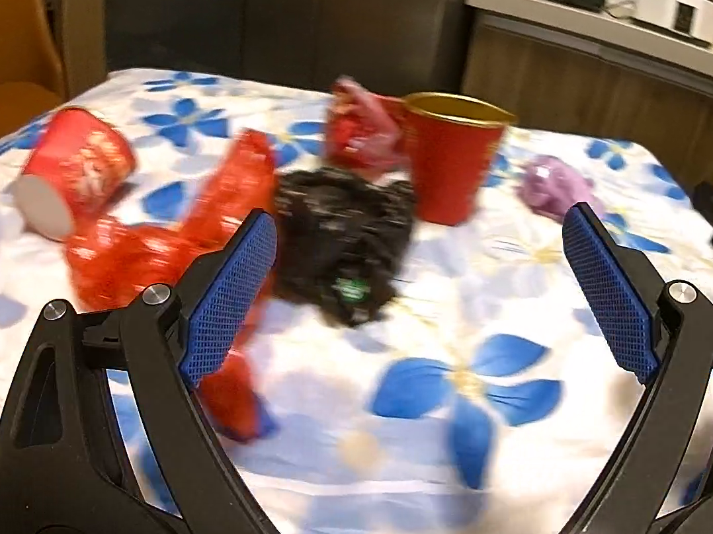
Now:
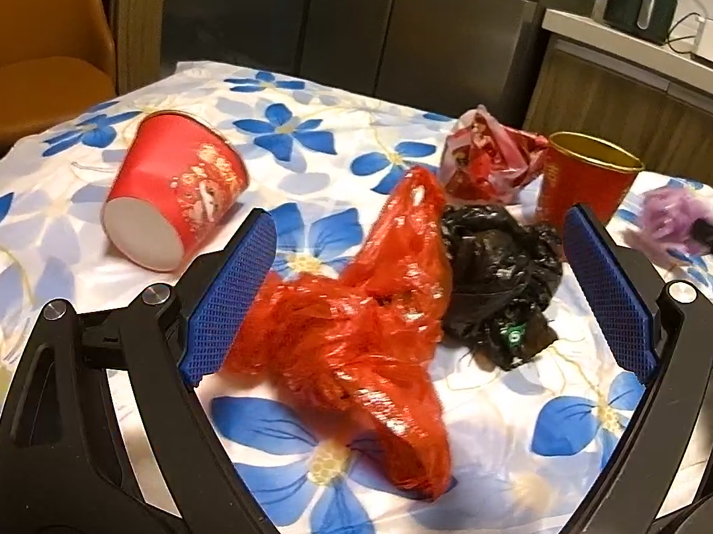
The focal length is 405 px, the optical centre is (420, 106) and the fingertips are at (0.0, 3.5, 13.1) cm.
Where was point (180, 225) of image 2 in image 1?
[68, 197]
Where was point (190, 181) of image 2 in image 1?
[77, 160]
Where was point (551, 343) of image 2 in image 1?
[392, 300]
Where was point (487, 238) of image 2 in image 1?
[316, 194]
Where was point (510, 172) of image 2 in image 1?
[382, 137]
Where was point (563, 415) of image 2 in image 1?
[410, 376]
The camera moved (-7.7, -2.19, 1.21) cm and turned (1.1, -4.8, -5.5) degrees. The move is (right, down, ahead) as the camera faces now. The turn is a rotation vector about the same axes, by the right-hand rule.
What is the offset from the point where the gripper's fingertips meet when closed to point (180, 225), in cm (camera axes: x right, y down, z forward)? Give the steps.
Same point in image 1: (68, 197)
Lens distortion: too large to triangulate
Depth ≈ 16.5 cm
Right of the camera ≈ -11.7 cm
Down from the camera ≈ 5.8 cm
From the fingertips = (right, down, depth) − fingertips = (-11.7, 5.8, 16.5) − (0.0, 3.5, 13.1) = (-11.7, 2.3, 3.4) cm
If I closed now, would that point be between the fingertips? no
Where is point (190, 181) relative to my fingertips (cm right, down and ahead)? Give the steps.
Same point in image 1: (77, 160)
Lens distortion: too large to triangulate
Depth ≈ 18.7 cm
Right of the camera ≈ -12.2 cm
Down from the camera ≈ 4.0 cm
From the fingertips = (right, down, depth) − fingertips = (-12.2, 4.0, 18.7) − (0.0, 3.5, 13.1) = (-12.2, 0.5, 5.6) cm
If I closed now, would that point be between the fingertips? no
